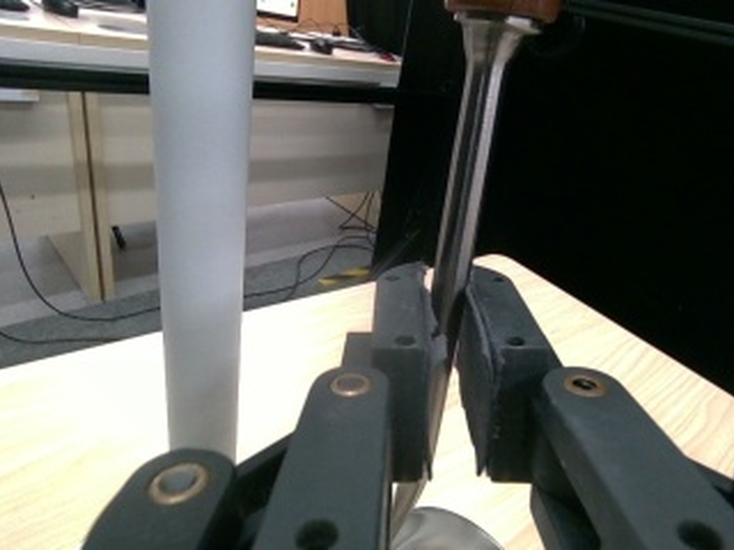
Question: Need depth of the point at (76, 418) from the camera.
A) 0.18 m B) 0.74 m C) 0.36 m D) 0.09 m
Answer: C)

Question: Could you work out the distance between the point at (287, 257) and the point at (37, 205)?
A) 0.83 m B) 0.45 m C) 0.13 m D) 0.24 m
Answer: A)

Question: the depth at the point at (423, 500)?
A) 0.73 m B) 0.35 m
Answer: B)

Question: How much farther than the point at (138, 195) is the point at (287, 257) from the camera?
A) 0.54 m B) 0.86 m
Answer: A)

Question: Less than 3 m from the camera: is that where the point at (37, 205) is?
A) No B) Yes
Answer: B)

